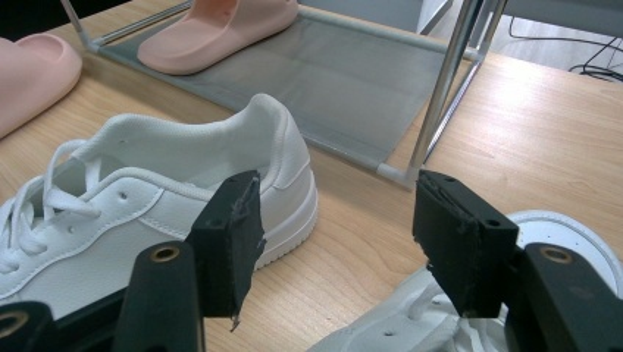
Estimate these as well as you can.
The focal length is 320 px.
The camera's distance to pixel 420,201 comes out to 0.096 metres.
Straight-line distance, the white sneaker at 428,317 to pixel 119,30: 0.567 metres.
The white sneaker at 428,317 has a depth from the camera of 0.116 metres.
From the camera's viewpoint, the farther of pixel 155,213 and pixel 363,118 is pixel 363,118.
From the lens, pixel 119,30 is about 0.483 metres away.
The range from the camera to pixel 296,18 is 0.508 metres.
The actual distance between pixel 363,118 and pixel 420,201 is close to 0.257 metres.
